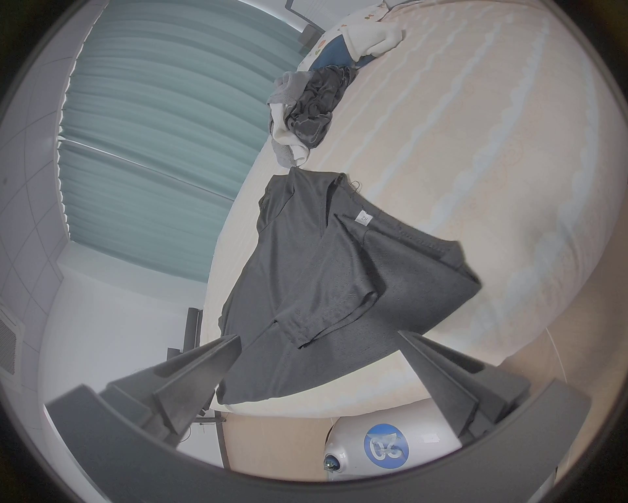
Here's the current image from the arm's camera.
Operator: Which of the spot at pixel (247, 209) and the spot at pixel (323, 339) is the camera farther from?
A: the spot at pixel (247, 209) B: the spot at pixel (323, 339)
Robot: A
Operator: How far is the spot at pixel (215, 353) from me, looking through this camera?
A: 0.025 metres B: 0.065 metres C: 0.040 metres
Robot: B
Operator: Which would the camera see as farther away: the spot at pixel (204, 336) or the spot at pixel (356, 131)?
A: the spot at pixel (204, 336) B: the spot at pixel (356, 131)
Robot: A
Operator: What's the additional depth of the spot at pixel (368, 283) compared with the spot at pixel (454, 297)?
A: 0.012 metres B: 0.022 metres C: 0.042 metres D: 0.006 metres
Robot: C
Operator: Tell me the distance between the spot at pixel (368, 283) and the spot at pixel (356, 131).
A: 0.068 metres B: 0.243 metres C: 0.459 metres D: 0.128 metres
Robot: B
